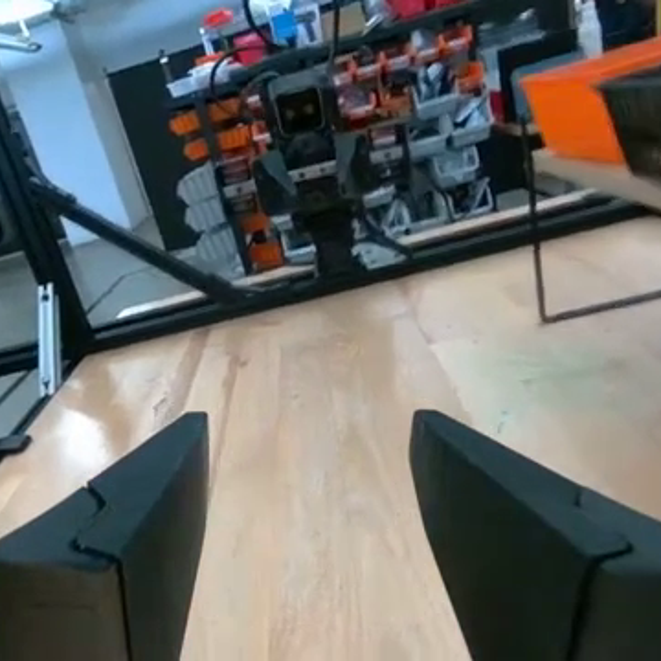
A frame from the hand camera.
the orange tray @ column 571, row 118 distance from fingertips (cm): 37.4
